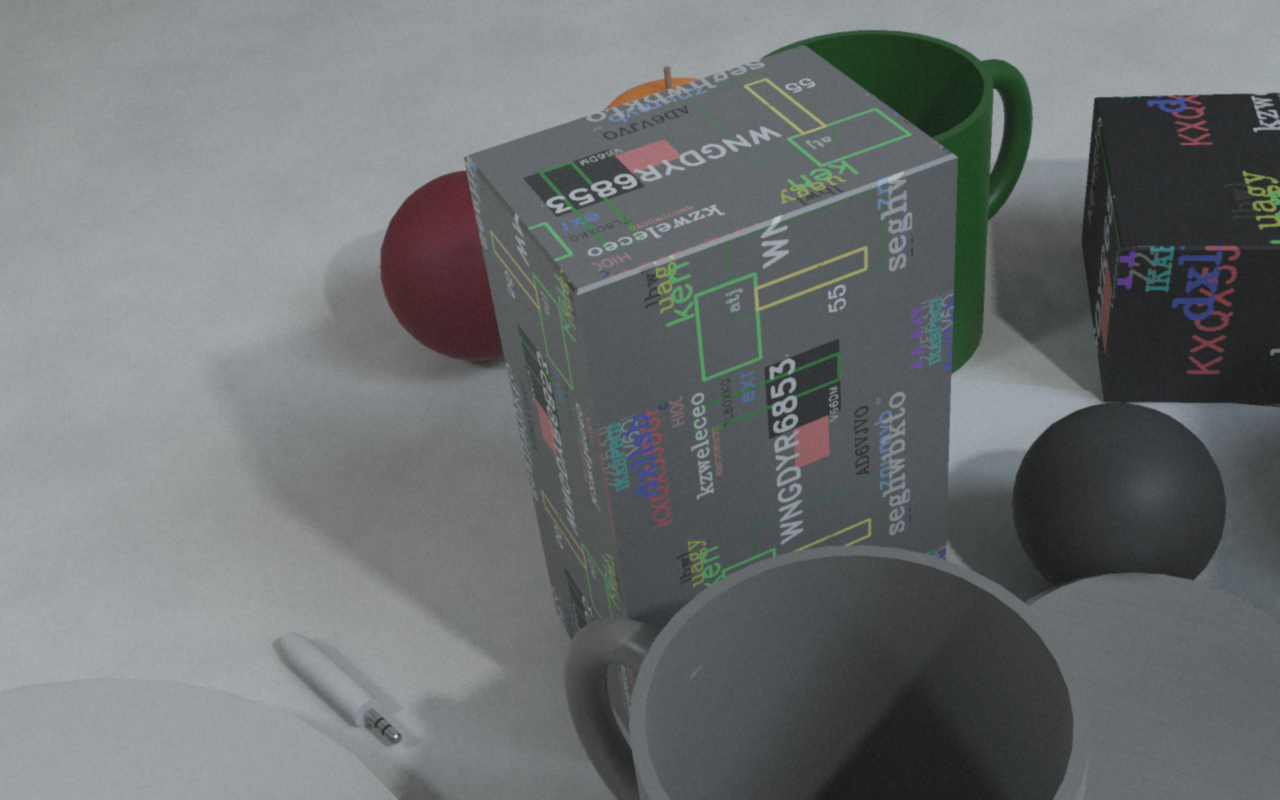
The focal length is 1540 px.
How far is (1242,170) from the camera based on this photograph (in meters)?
0.492

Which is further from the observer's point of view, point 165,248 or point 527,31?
point 527,31

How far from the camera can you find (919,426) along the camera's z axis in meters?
0.379

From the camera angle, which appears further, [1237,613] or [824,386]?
[1237,613]

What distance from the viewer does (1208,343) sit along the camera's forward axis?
48.4 cm

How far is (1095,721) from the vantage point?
0.366 m

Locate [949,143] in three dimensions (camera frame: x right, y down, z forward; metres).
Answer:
(0.094, -0.077, 0.467)

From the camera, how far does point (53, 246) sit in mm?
653

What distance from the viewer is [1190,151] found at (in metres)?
0.504

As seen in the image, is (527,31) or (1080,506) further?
(527,31)

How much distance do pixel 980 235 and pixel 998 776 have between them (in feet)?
0.708

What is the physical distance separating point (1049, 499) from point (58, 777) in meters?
0.277

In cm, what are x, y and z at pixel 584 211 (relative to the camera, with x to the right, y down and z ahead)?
(-1.2, -4.1, 33.3)

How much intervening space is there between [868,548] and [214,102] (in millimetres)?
517

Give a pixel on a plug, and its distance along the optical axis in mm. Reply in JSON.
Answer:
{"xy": [337, 684], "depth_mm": 436}

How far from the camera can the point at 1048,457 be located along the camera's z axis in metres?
0.418

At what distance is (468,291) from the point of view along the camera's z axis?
515 millimetres

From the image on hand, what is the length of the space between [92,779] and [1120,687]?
0.269 m
